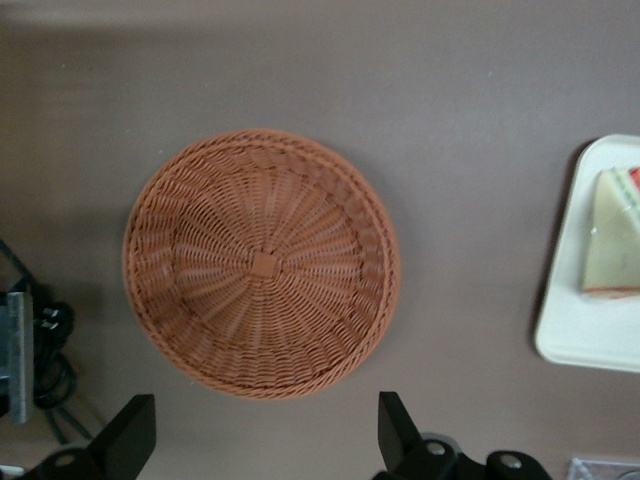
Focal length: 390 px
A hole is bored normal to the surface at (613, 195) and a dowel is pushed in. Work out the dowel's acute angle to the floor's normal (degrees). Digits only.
1
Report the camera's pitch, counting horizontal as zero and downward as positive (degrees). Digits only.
79
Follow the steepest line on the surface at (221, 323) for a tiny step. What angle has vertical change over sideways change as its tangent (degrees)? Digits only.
3
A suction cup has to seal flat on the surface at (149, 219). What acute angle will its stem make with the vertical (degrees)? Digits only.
59
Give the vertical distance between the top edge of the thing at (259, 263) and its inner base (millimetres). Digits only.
47
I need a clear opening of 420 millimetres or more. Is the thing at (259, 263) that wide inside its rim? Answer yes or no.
no
